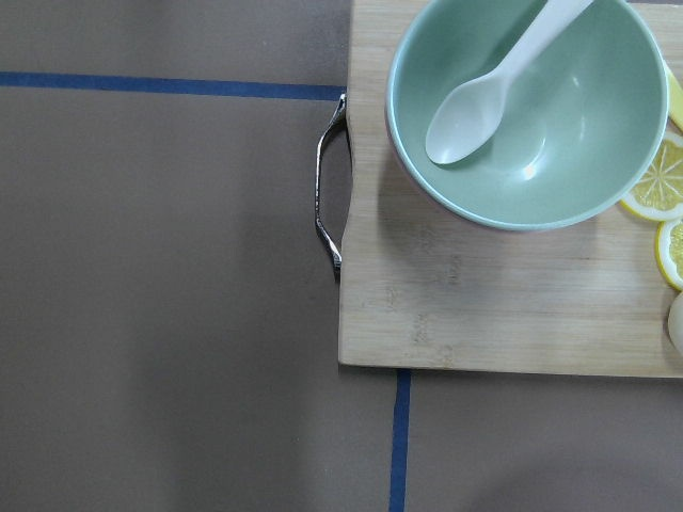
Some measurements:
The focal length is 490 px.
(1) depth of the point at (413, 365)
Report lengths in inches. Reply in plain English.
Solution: Its depth is about 12.2 inches.
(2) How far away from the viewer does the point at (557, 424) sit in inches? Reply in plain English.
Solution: Roughly 12.5 inches from the viewpoint.
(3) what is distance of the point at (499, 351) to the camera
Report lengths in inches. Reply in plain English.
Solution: The camera is 12.2 inches from the point at (499, 351).
